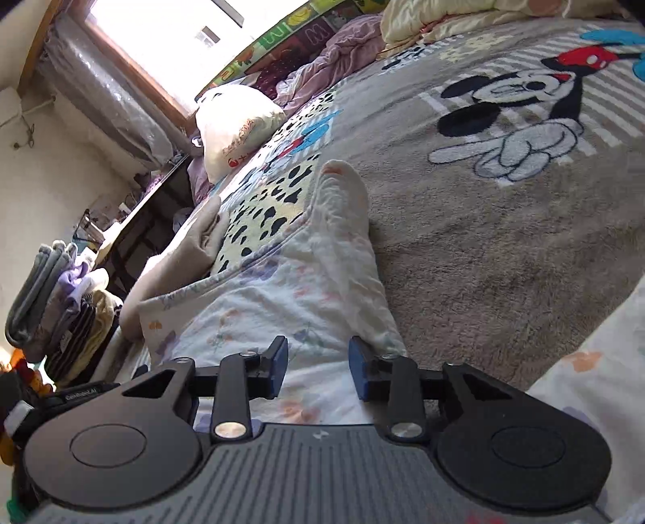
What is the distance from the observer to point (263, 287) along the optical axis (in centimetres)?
21.8

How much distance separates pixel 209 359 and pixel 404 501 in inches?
7.48

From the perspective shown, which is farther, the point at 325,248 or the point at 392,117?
the point at 392,117

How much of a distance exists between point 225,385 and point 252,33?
6.004ft

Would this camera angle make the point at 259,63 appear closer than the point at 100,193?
Yes

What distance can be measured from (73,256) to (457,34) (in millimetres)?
1003

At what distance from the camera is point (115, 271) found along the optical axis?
1.288 metres

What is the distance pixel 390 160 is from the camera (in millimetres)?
281

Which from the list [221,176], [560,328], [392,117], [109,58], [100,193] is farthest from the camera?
[100,193]

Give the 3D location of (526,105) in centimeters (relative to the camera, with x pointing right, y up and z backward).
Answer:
(18.7, 14.9, -19.0)

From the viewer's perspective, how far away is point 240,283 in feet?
0.854

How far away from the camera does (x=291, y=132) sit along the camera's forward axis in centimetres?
79.2

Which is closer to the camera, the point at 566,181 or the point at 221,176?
the point at 566,181

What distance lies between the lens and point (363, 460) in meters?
0.048

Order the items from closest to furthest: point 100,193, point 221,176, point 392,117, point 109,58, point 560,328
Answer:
point 560,328, point 392,117, point 221,176, point 109,58, point 100,193

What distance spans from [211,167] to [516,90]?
3.545ft

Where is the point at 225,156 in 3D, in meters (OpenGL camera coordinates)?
(-0.342, 0.422, -1.009)

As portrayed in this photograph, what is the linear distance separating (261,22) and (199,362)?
1.762 metres

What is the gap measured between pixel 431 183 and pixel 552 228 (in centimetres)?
11.1

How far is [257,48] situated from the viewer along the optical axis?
1232 mm

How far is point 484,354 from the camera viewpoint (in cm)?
11.2

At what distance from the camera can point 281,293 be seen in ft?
0.656

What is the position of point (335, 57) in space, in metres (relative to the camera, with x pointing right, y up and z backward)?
(0.063, 0.828, -0.943)
